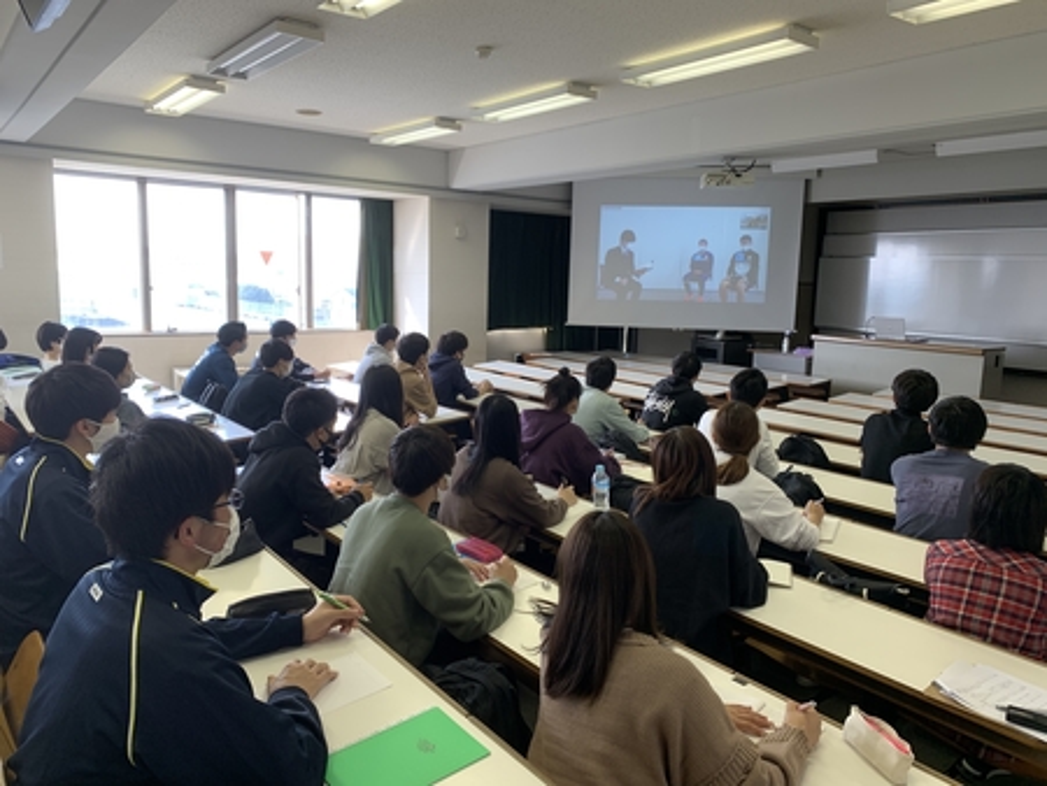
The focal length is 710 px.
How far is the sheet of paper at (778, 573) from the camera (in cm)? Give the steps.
Edges: (762, 566), (791, 566)
Physical span ~ 9.8 cm
Span in the image = 791 - 762 = 29 px
Depth = focal length * physical span / span in the image = 710 * 9.8 / 29 = 239.9 cm
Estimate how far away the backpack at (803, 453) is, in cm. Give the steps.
Edges: (776, 450), (829, 460)
Physical span ~ 31.9 cm
Span in the image = sqrt((829 - 776)**2 + (460 - 450)**2) = 54 px
Depth = focal length * physical span / span in the image = 710 * 31.9 / 54 = 419.4 cm
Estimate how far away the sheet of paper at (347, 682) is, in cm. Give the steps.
Edges: (314, 703), (382, 674)
Physical span ~ 17.8 cm
Span in the image = sqrt((382 - 314)**2 + (703 - 674)**2) = 74 px
Depth = focal length * physical span / span in the image = 710 * 17.8 / 74 = 170.8 cm
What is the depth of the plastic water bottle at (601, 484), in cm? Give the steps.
Edges: (600, 464), (600, 509)
Physical span ~ 20.7 cm
Span in the image = 509 - 464 = 45 px
Depth = focal length * physical span / span in the image = 710 * 20.7 / 45 = 326.6 cm
